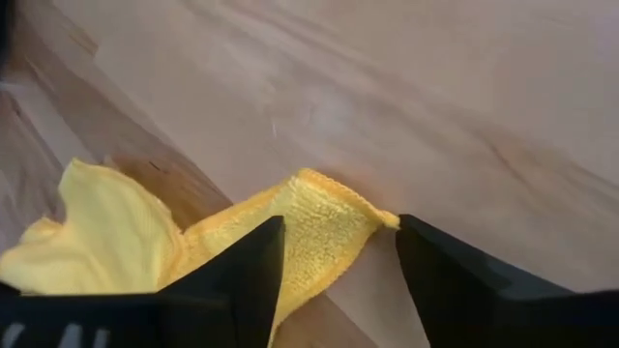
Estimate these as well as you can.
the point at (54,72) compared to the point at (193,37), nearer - the point at (193,37)
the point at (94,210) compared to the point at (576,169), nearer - the point at (576,169)
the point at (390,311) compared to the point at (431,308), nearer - the point at (431,308)
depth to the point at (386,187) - 11 cm
